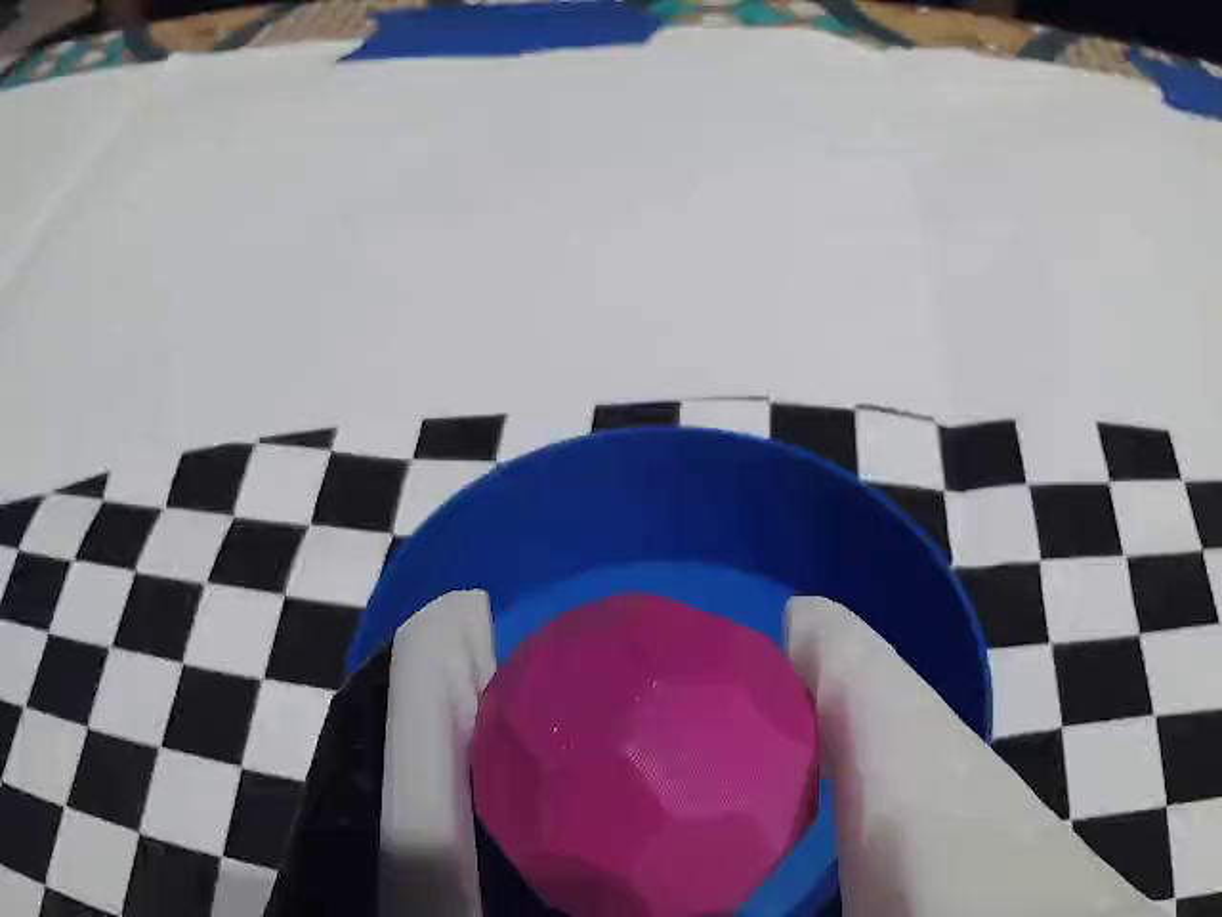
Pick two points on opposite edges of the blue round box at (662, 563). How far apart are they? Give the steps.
Physical size ≈ 9.2 cm
Opposite edges: (412, 537), (964, 595)
Size in the image = √((964 − 412)² + (595 − 537)²) = 555 px
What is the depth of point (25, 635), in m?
0.194
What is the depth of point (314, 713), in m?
0.189
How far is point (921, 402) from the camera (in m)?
0.245
